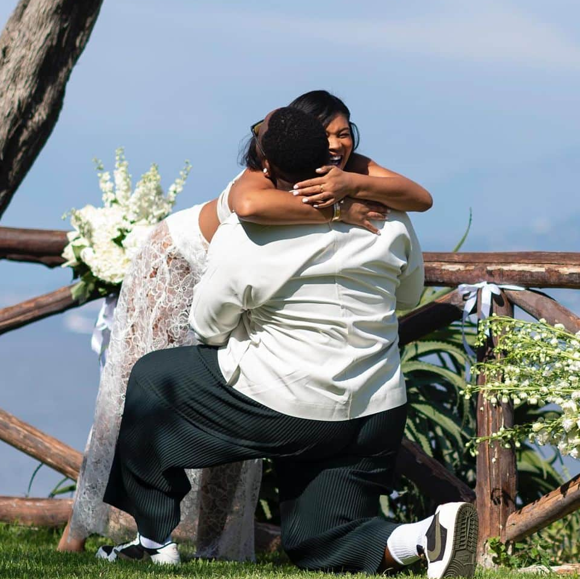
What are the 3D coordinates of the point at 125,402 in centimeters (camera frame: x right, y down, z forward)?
(-68, 47, 805)

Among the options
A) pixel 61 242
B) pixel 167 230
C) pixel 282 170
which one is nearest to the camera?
pixel 282 170

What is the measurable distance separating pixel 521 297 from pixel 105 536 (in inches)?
93.8

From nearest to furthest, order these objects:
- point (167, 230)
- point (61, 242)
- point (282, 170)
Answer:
point (282, 170), point (167, 230), point (61, 242)

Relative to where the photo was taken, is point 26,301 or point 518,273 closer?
point 518,273

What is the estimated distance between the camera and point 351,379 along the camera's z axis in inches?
291

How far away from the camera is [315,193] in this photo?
7.03m

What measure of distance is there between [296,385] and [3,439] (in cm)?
498

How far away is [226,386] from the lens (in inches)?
297

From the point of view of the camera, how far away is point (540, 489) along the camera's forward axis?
13032 millimetres

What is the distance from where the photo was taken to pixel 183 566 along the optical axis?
7.40m

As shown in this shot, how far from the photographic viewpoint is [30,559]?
8022mm

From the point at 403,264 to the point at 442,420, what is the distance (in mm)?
4208

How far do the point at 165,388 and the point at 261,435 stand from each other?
0.53 metres

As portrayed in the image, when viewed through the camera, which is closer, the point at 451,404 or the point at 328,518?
the point at 328,518

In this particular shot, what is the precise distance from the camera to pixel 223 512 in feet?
29.5

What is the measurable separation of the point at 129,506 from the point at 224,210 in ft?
4.24

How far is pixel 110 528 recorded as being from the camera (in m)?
9.16

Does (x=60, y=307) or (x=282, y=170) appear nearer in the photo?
(x=282, y=170)

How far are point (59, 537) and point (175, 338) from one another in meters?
2.72

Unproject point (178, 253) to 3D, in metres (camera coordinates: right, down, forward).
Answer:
(-0.50, -0.16, 8.78)

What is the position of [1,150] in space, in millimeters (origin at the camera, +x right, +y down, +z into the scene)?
(-2050, -990, 13788)

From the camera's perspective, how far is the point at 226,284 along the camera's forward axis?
7190 mm
